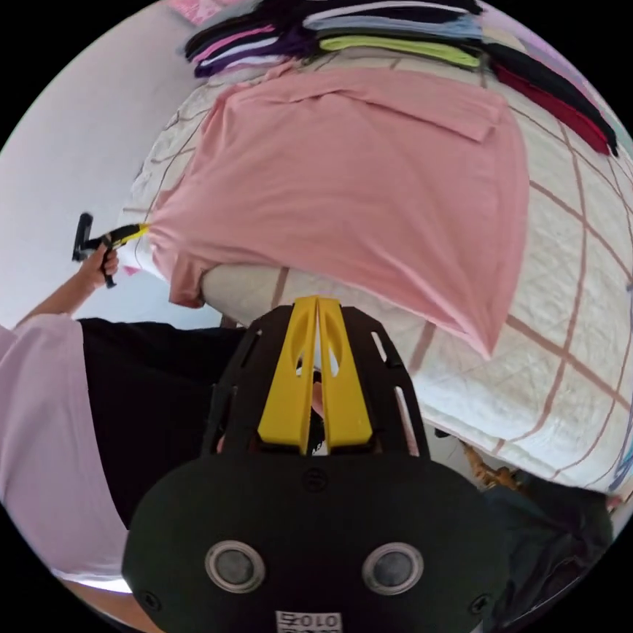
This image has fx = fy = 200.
depth check: pixel (468, 218) beyond pixel (238, 200)? No
between pixel (472, 284) and pixel (179, 225) which is further from camera Pixel (179, 225)
I want to know how far pixel (238, 200) is from pixel (262, 195). (in millimeters) About 49 mm
Who's farther from the camera here, pixel (379, 152) or pixel (262, 195)? Pixel (262, 195)
Is the gap between the camera and pixel (413, 214) smaller than 100 mm? No
Calculate the distance from pixel (472, 284) to pixel (379, 152). (in millimeters) About 191 mm
what is distance between pixel (413, 214) and pixel (468, 218)
(in millimeters) About 62 mm
